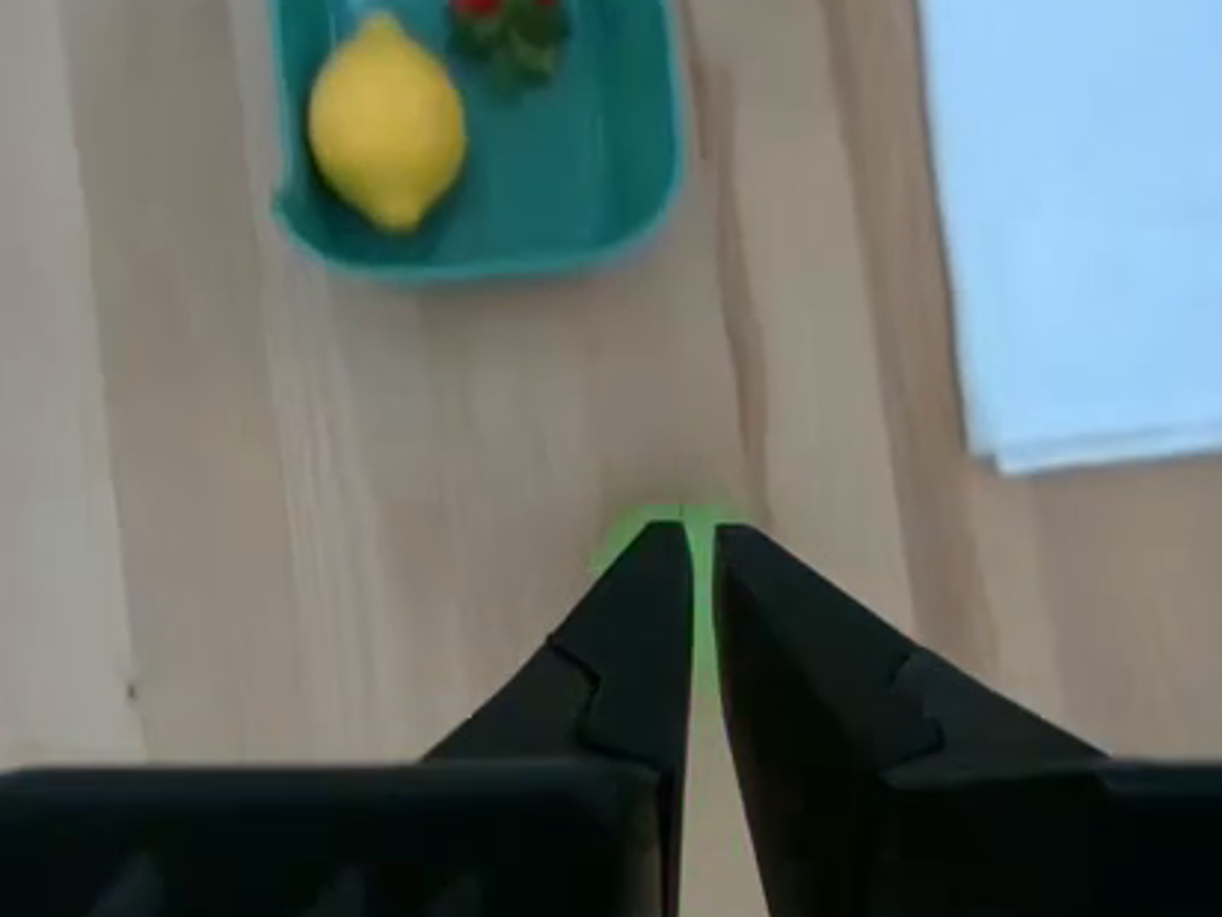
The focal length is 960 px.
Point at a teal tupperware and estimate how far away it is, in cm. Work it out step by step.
Pixel: (565, 191)
Edge pixels: (280, 77), (674, 59)
Apparent size = sqrt((674 - 280)^2 + (77 - 59)^2) = 394 px
Real size: about 11.2 cm
Depth = focal length * real size / apparent size = 960 * 11.2 / 394 = 27.3 cm
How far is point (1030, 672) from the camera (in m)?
0.308
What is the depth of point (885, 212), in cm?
31.3
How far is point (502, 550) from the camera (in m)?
0.288
